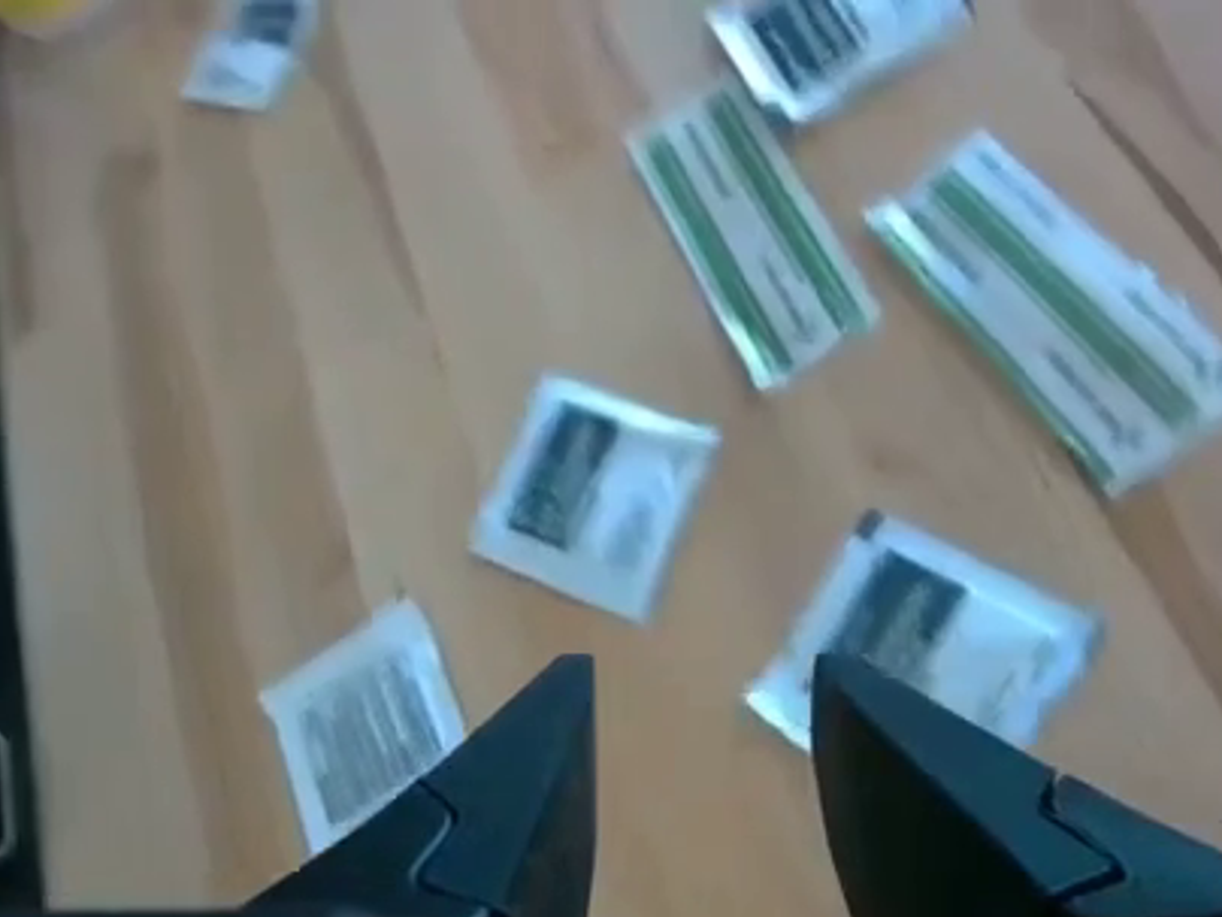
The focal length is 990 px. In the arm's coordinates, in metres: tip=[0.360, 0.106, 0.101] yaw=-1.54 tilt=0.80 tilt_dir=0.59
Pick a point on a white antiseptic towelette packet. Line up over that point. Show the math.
White antiseptic towelette packet: at (957, 631)
Spot straight below the gripper: (943, 765)
Error right in the picture ≈ 0.005 m
Error up in the picture ≈ 0.027 m
Picture right, in the arm's axes = (cos(yaw), sin(yaw)) = (cos(-1.54), sin(-1.54)) = (0.031, -1.000)
Picture up, in the arm's axes = (-sin(yaw), cos(yaw)) = (1.000, 0.031)
Move = error right × picture right + error up × picture up = 0.005 × (0.031, -1.000) + 0.027 × (1.000, 0.031) = (0.027, -0.004) m
Target = tip + move = (0.360, 0.106) + (0.027, -0.004) = (0.387, 0.102) m
Distance to move = √(0.027² + (-0.004)²) = 0.027 m
Lined up before the move (within 0.02 m)? 0.027 ≥ 0.02, so no
